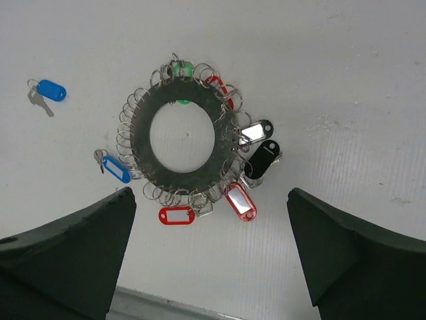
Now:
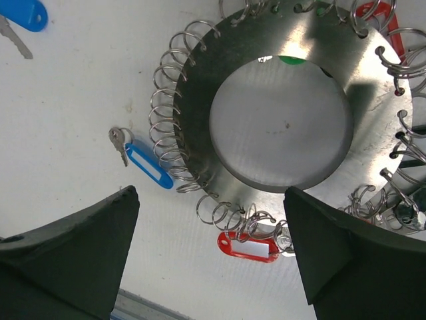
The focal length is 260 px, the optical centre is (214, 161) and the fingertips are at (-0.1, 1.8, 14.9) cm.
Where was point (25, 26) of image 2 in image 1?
[53, 99]
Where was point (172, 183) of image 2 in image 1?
[128, 176]
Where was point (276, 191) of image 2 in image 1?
[186, 173]
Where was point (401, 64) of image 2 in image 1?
[228, 99]
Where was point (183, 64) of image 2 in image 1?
[134, 109]
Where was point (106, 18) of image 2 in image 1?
[97, 91]
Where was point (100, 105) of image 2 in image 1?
[90, 138]
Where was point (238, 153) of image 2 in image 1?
[165, 153]
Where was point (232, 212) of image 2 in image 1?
[165, 191]
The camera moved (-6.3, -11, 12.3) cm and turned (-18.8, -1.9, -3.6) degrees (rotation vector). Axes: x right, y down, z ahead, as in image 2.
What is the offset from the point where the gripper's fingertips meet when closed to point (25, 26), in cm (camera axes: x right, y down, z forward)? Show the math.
In image 1: (53, 99)
Lens distortion: small
Without the rotation = (53, 99) rotated by (18.8, 1.9, 3.6) degrees = (49, -12)
Parallax in y = -12 − 26 = -38 px
Pixels from centre = -12 − 161 = -173 px
Depth = (focal length × move down − pixels from centre × move ahead) ÷ parallax = (260 × (-11) − (-173) × 12.3) ÷ (-38) = (-2860 − (-2127.9)) ÷ (-38) = -732.1 ÷ (-38) = 19.3 cm
Right of the camera ≈ -14.2 cm
Down from the camera ≈ -10.2 cm
Offset = (right, down, depth) − fingertips = (-14.2, -10.2, 19.3) − (-0.1, 1.8, 14.9) = (-14.1, -12.0, 4.4) cm
Would closing now pinch that exact spot? no
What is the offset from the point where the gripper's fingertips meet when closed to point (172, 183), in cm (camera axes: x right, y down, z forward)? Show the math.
In image 1: (128, 176)
Lens distortion: small
Without the rotation = (128, 176) rotated by (18.8, 1.9, 3.6) degrees = (136, 84)
Parallax in y = 84 − 183 = -99 px
Pixels from centre = 84 − 161 = -77 px
Depth = (focal length × move down − pixels from centre × move ahead) ÷ parallax = (260 × (-11) − (-77) × 12.3) ÷ (-99) = (-2860 − (-947.1)) ÷ (-99) = -1912.9 ÷ (-99) = 19.3 cm
Right of the camera = (x − centre x) × depth ÷ focal length = (172 − 214) × 19.3 ÷ 260 = -3.1 cm
Down from the camera = (y − centre y) × depth ÷ focal length = (183 − 161) × 19.3 ÷ 260 = 1.6 cm
Offset = (right, down, depth) − fingertips = (-3.1, 1.6, 19.3) − (-0.1, 1.8, 14.9) = (-3.0, -0.2, 4.4) cm
Would closing now pinch that exact spot? no
